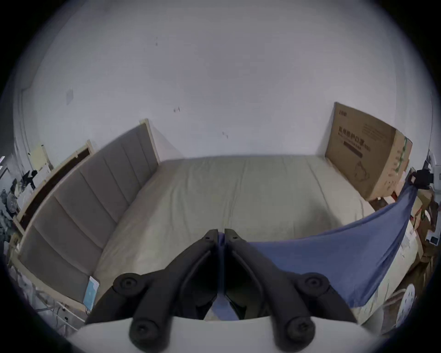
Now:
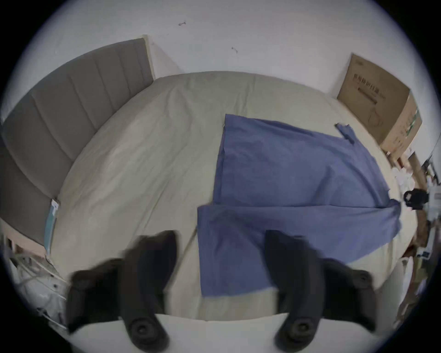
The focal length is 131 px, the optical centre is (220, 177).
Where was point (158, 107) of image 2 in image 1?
[164, 215]
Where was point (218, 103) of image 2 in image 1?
[209, 214]
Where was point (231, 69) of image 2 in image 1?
[224, 152]
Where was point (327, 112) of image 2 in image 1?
[312, 187]
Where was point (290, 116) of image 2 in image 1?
[268, 218]
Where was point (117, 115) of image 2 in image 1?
[132, 214]
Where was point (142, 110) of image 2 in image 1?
[151, 216]
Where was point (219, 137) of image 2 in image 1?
hidden
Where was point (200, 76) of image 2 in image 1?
[197, 164]
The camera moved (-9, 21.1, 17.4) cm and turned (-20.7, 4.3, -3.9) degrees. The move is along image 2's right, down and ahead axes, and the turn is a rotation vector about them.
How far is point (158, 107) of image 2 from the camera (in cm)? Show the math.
Match in image 1: (164, 215)
Lens distortion: too large to triangulate
Depth ≈ 39.9 cm
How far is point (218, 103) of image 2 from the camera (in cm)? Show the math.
Match in image 1: (209, 214)
Lens distortion: too large to triangulate
Depth ≈ 41.2 cm
